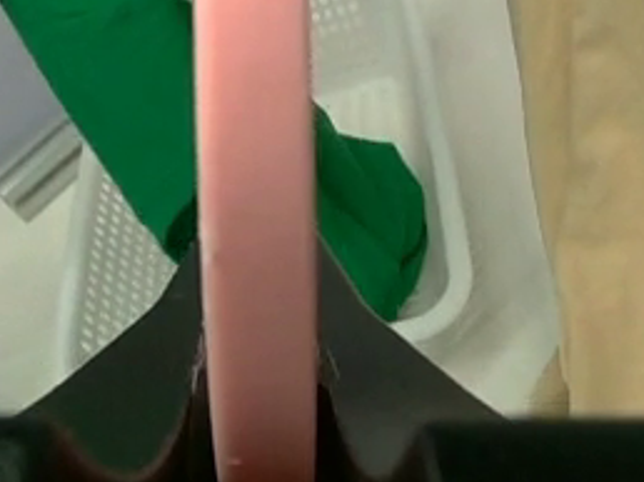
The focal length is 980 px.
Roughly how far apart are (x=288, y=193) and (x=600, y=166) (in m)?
0.490

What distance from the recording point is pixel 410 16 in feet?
2.279

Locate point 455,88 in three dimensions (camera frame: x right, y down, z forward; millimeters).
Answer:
(107, -124, 787)

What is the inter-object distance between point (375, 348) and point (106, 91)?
37.3cm

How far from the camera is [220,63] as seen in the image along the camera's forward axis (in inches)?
2.51

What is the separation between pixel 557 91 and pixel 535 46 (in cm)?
2.8

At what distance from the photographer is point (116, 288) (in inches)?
26.96

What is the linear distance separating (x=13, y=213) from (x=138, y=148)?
17.85 inches

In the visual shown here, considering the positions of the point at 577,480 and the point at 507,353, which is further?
the point at 507,353

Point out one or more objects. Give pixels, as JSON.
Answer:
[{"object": "pink hanger", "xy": [243, 8]}]

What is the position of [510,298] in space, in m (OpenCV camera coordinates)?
(0.123, 0.036, 0.659)

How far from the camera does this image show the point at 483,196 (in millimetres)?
715

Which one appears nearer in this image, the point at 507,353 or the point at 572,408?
the point at 572,408

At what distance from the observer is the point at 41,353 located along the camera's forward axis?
0.765 m

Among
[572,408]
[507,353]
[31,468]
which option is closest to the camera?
[31,468]

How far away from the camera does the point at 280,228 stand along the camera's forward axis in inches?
2.57

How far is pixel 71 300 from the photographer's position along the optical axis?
0.638m

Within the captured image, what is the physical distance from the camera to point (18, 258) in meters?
0.838
